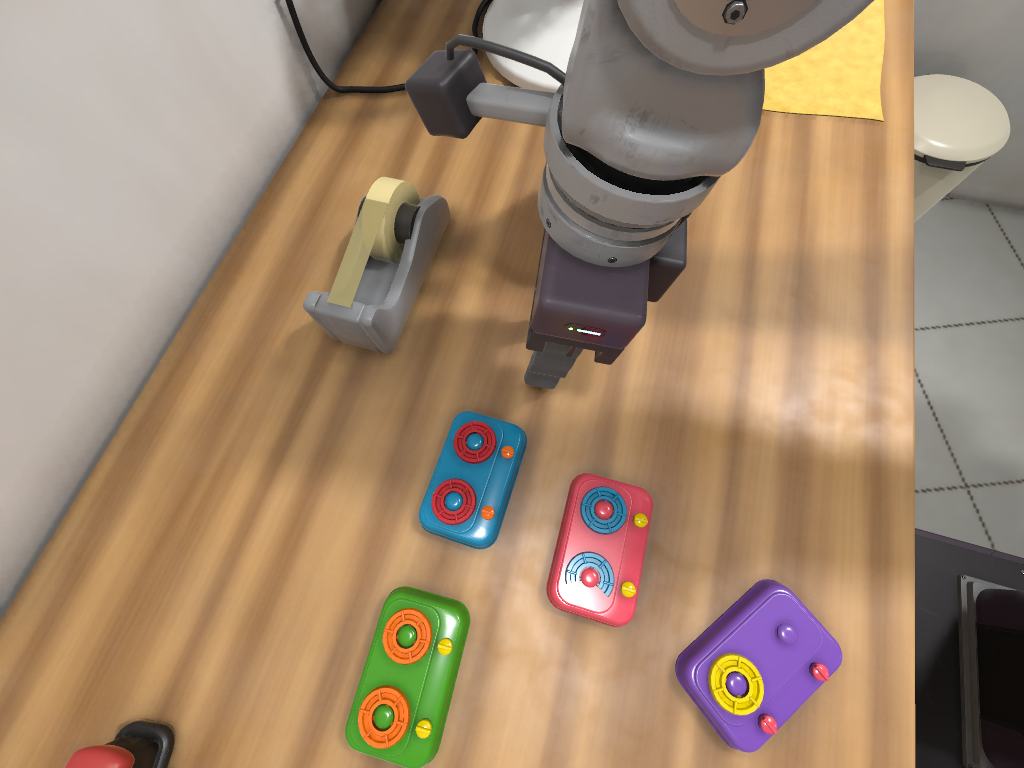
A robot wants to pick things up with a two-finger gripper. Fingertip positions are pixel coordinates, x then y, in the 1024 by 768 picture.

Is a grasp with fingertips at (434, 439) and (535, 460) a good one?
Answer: Yes

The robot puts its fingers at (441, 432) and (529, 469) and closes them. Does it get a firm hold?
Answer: Yes

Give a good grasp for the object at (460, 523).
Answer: [[425, 461], [526, 494]]

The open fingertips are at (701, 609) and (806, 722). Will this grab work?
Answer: Yes

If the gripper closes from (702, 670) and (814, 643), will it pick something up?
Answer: No

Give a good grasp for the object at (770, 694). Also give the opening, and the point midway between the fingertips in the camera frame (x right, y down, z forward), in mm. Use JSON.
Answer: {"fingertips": [[709, 604], [805, 721]], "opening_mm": 78, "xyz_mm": [152, 173, 282]}

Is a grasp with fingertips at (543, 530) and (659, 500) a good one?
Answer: Yes

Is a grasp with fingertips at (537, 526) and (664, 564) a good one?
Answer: Yes

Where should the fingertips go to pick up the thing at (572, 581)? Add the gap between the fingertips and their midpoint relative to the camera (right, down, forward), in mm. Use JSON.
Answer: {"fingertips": [[544, 529], [656, 562]], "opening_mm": 79, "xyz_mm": [60, 111, 311]}

